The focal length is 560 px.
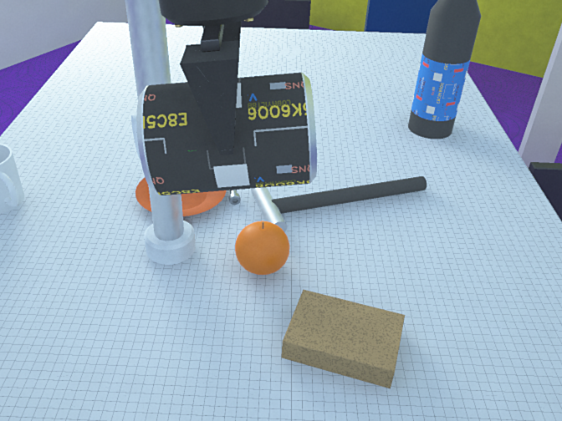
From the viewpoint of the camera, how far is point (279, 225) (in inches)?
33.20

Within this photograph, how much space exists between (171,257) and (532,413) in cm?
48.3

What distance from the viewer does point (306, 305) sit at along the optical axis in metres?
0.70

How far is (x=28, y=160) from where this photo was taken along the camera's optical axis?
3.268 feet

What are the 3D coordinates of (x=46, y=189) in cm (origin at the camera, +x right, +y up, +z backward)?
(-39.3, 3.6, -92.8)

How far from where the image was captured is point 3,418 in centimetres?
58.9

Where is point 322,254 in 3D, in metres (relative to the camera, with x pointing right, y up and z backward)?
(0.061, -0.064, -0.824)

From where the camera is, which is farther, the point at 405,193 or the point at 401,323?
the point at 405,193

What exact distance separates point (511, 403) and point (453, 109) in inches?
24.23

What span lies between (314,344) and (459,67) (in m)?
0.63

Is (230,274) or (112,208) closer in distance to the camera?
(230,274)

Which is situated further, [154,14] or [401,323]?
[401,323]

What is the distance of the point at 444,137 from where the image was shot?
3.673 ft

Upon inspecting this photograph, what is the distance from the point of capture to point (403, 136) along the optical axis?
3.676 ft

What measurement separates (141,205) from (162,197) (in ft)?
0.51

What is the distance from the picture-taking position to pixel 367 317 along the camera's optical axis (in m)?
0.69

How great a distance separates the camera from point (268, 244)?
2.430ft

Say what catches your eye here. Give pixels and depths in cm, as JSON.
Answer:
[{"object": "box", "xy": [344, 337], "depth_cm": 65.8}, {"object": "hammer", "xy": [330, 198], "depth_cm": 90.4}, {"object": "can", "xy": [258, 138], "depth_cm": 34.1}]
